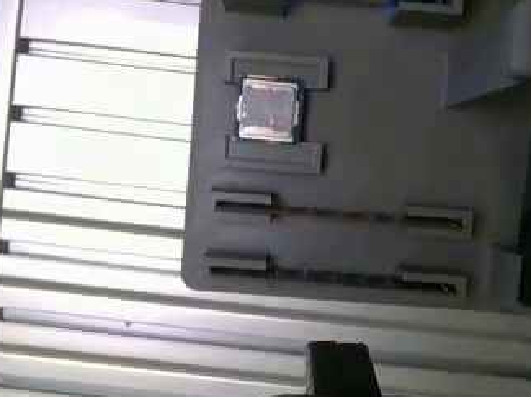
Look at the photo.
Query: Estimate the small silver chip's real width, not how big it looks in the image. A rough figure will do. Answer in a sentence.
Result: It's about 35 millimetres across.
